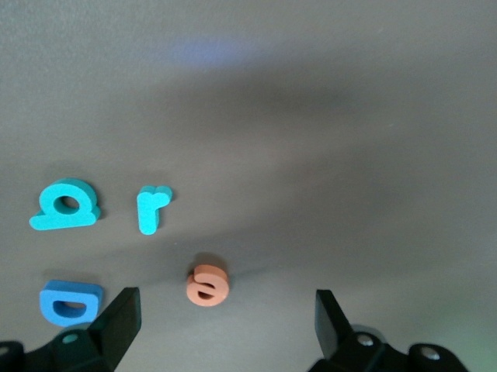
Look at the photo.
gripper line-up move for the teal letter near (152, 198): Left 3.9cm, then up 5.5cm.
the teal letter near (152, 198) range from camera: 15.1cm.
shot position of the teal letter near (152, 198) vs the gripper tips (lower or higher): Higher.
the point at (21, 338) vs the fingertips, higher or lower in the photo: Lower.
